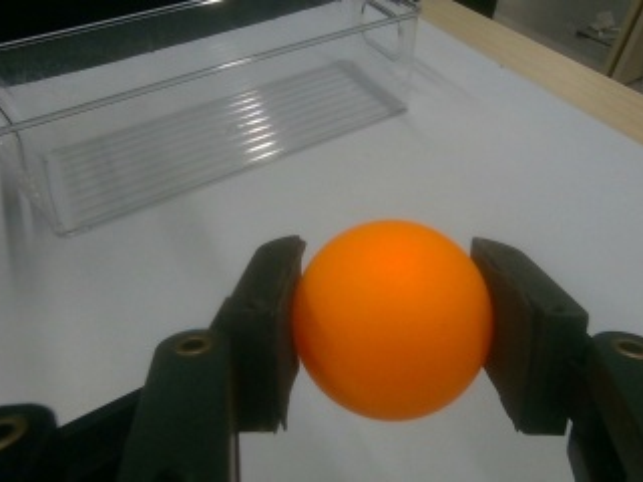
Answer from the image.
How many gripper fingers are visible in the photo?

Two

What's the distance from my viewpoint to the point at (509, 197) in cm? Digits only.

26.4

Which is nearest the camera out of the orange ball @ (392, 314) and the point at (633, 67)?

orange ball @ (392, 314)

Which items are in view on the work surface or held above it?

An orange ball and a transparent ribbed tray

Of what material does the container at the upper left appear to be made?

Clear plastic

